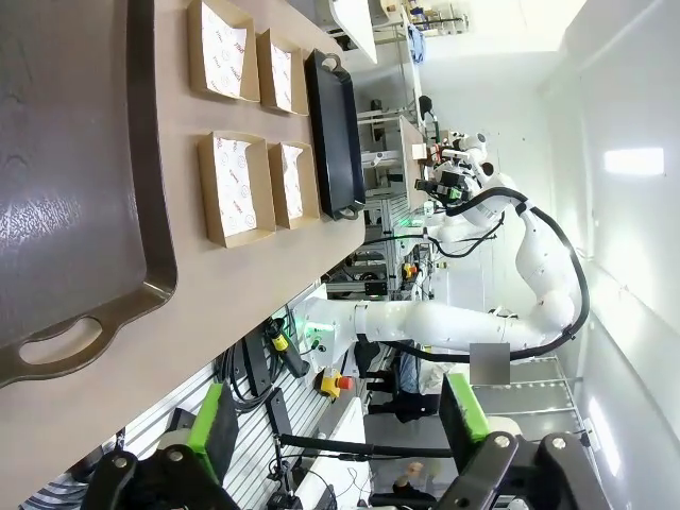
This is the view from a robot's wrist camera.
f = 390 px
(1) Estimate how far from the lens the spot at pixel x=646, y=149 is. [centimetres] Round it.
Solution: 210 cm, roughly.
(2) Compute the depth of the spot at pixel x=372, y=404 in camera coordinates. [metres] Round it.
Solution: Estimated at 3.51 m.
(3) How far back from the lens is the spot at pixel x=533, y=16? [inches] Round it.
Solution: 135 in or so.
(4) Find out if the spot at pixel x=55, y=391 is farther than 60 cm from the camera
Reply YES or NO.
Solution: NO.
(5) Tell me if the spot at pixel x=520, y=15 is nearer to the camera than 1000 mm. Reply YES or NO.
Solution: NO.
